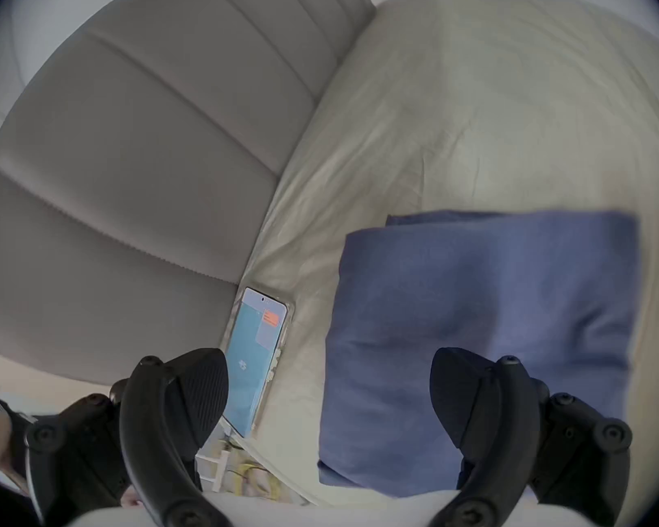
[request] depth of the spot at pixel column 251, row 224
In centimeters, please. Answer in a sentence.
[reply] The range from the camera to the spot at pixel column 251, row 224 is 28.8cm.
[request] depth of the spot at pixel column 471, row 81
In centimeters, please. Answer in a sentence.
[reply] The range from the camera to the spot at pixel column 471, row 81 is 19.2cm.
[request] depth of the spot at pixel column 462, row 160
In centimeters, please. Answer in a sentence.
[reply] The range from the camera to the spot at pixel column 462, row 160 is 18.2cm.
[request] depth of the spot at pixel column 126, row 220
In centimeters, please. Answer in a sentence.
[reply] The range from the camera to the spot at pixel column 126, row 220 is 16.1cm.
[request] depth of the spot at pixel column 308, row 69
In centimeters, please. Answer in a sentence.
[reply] The range from the camera to the spot at pixel column 308, row 69 is 30.2cm.
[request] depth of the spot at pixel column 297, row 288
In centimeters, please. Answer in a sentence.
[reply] The range from the camera to the spot at pixel column 297, row 288 is 24.3cm.
